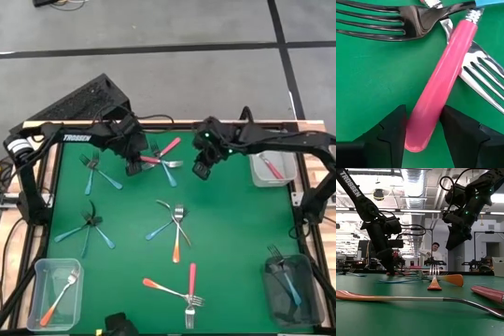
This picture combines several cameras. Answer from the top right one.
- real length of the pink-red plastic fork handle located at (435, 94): 8.5 cm
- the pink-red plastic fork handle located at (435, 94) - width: 1.4 cm
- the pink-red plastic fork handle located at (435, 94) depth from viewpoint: 8.9 cm
